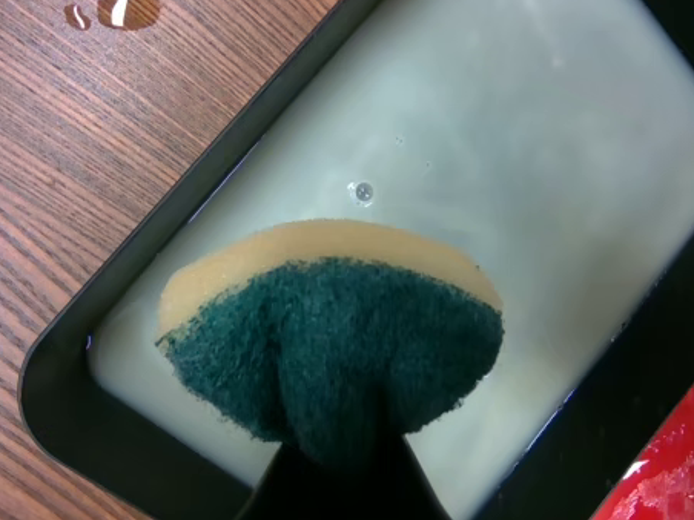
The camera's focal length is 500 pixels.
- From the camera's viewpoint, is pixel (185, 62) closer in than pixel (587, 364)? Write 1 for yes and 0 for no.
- 1
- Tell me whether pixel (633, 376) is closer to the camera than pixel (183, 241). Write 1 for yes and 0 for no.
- 0
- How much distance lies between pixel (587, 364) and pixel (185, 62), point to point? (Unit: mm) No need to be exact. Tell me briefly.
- The distance is about 206 mm.
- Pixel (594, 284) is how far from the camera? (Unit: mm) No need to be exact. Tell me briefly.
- Roughly 218 mm from the viewpoint.
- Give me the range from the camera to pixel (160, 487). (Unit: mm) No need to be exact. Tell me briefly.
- About 156 mm.
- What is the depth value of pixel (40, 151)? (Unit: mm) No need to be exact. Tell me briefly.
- I'd estimate 165 mm.
